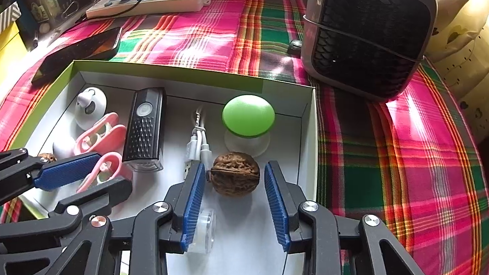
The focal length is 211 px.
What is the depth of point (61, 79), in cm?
16.5
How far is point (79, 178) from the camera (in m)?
0.12
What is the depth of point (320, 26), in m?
0.15
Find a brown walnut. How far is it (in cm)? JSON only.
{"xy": [234, 173], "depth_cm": 11.3}
